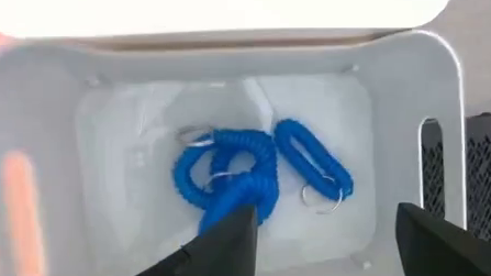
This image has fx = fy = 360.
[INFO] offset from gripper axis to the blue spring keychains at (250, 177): left 1.3 in, then down 0.9 in
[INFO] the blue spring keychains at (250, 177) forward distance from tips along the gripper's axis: 3.1 in
